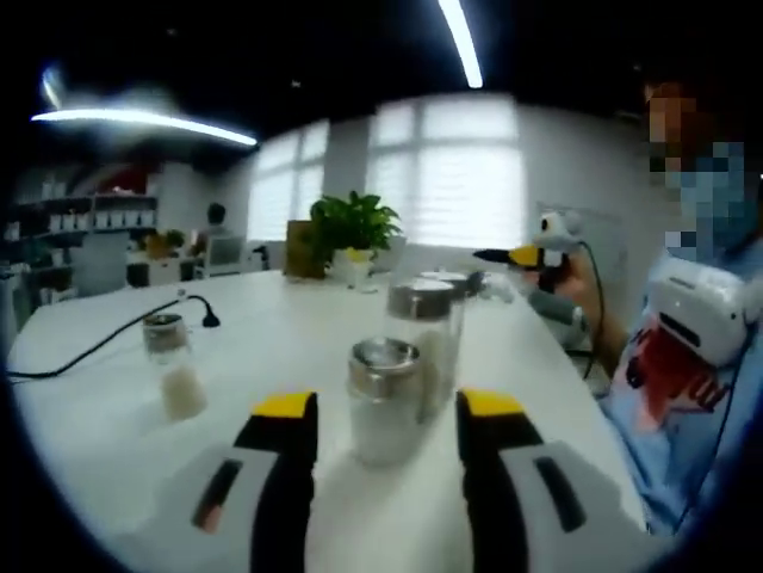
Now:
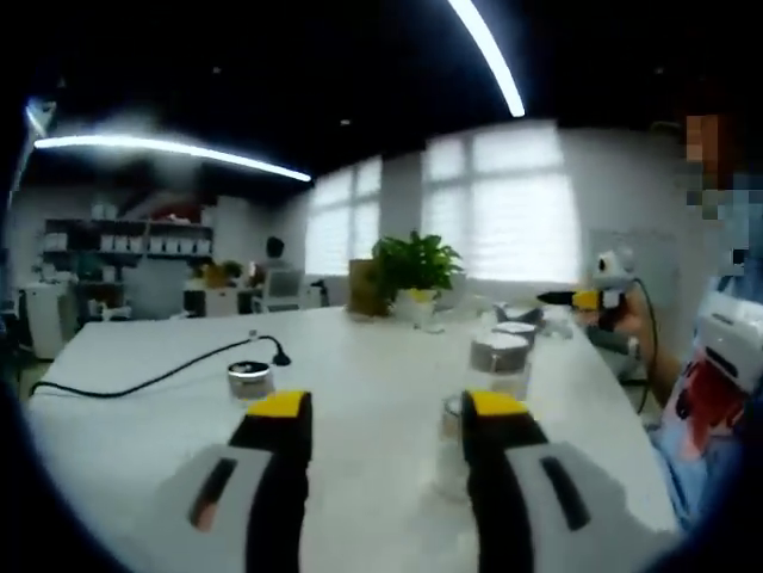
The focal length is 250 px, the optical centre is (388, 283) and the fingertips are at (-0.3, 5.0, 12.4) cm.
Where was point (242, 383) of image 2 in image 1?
[156, 335]
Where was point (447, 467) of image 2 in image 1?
[360, 427]
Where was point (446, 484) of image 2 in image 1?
[361, 447]
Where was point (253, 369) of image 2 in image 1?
[167, 320]
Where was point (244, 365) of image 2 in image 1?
[159, 317]
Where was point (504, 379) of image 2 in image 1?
[428, 329]
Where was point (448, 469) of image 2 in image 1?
[361, 430]
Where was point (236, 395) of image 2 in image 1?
[153, 350]
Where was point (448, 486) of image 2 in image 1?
[365, 450]
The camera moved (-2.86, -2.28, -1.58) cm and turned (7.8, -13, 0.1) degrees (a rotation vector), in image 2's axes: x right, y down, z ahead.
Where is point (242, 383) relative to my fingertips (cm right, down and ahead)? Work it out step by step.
In image 1: (156, 335)
Lens distortion: too large to triangulate
Depth by eye ≈ 17.2 cm
Right of the camera ≈ -12.3 cm
Down from the camera ≈ 8.4 cm
Offset = (right, down, depth) − fingertips = (-12.3, 8.4, 17.2) − (-0.3, 5.0, 12.4) = (-12.0, 3.4, 4.8) cm
Is that point where the fingertips would close? no
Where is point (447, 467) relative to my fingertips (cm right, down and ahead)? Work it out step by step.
In image 1: (360, 427)
Lens distortion: too large to triangulate
Depth by eye ≈ 13.6 cm
Right of the camera ≈ 4.1 cm
Down from the camera ≈ 12.8 cm
Offset = (right, down, depth) − fingertips = (4.1, 12.8, 13.6) − (-0.3, 5.0, 12.4) = (4.4, 7.8, 1.2) cm
Is that point where the fingertips would close? no
